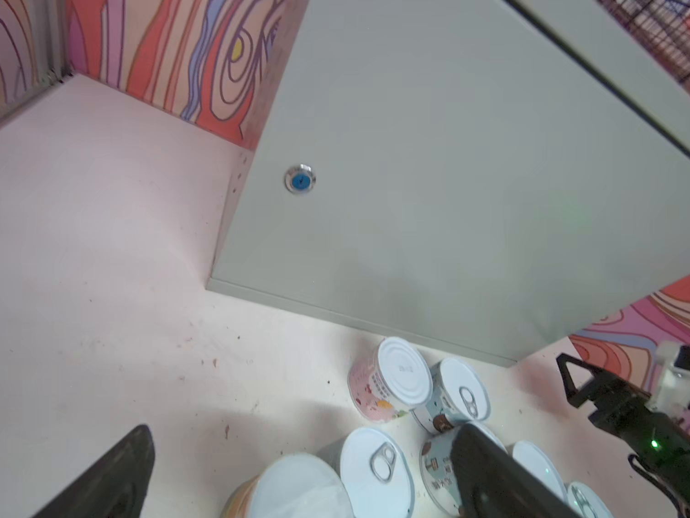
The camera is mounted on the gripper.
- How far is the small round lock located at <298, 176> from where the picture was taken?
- around 25.8 centimeters
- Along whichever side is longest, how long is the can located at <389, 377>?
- around 9.6 centimeters
